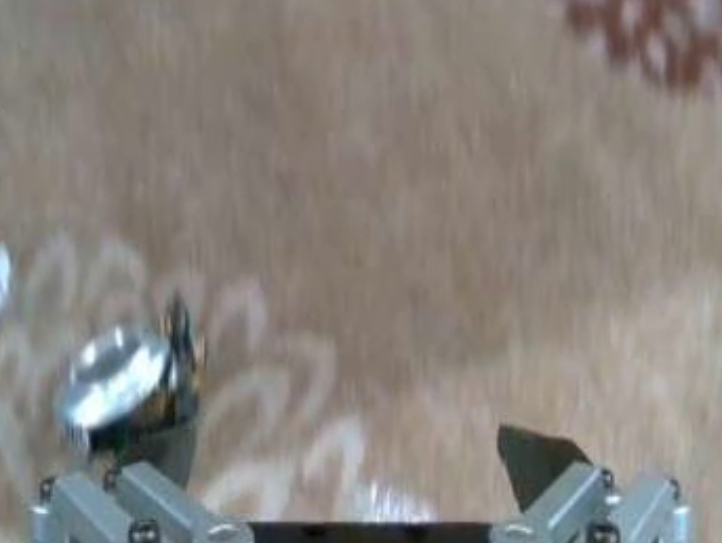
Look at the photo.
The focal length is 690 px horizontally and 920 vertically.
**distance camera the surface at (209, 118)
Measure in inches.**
Approximately 20.0 in

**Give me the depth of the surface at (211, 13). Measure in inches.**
Approximately 22.1 in

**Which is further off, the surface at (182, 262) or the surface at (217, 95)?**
The surface at (217, 95)

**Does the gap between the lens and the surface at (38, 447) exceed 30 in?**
No

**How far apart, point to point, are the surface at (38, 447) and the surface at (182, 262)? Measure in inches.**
Approximately 4.9 in

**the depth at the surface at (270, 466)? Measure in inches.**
Approximately 15.5 in

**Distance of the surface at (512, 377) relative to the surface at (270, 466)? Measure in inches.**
Approximately 6.3 in

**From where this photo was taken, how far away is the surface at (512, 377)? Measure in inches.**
Approximately 17.5 in

